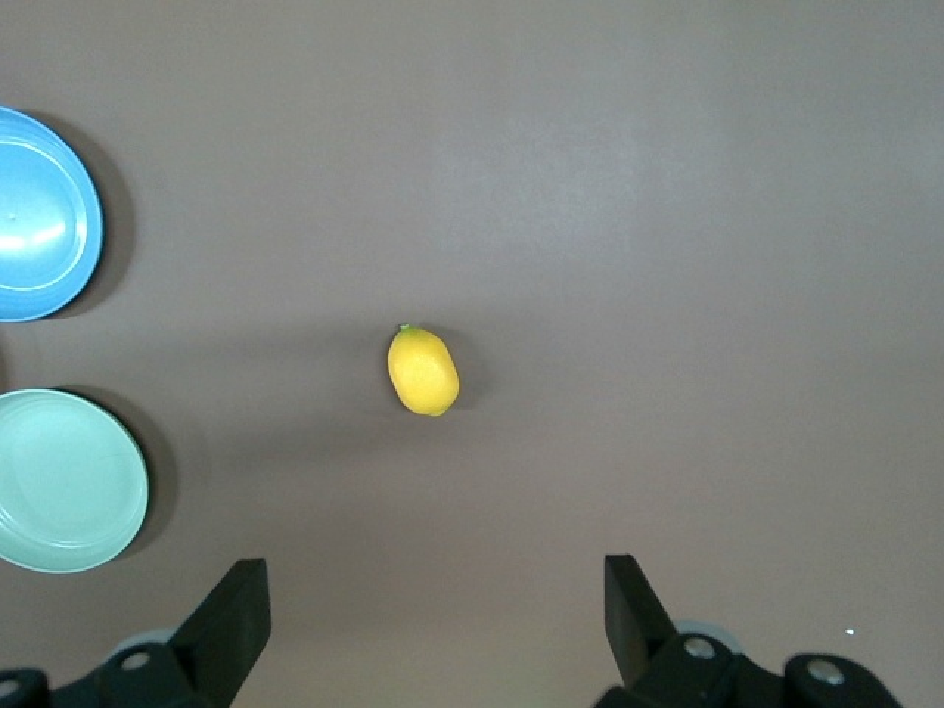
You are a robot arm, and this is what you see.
**Question:** How much jaw opening does the lemon @ 422,372 require? Answer in a sentence.
**Answer:** For the lemon @ 422,372, the width is 61 millimeters.

**Question:** I'd like the real length of the lemon @ 422,372, please. Answer in a sentence.
**Answer:** Taking its longest dimension, the lemon @ 422,372 measures about 93 millimeters.

**Question:** how far is the lemon @ 422,372 from the blue plate @ 46,214 in real life
Answer in a sentence.
**Answer:** The blue plate @ 46,214 and the lemon @ 422,372 sit about 395 millimeters from each other.

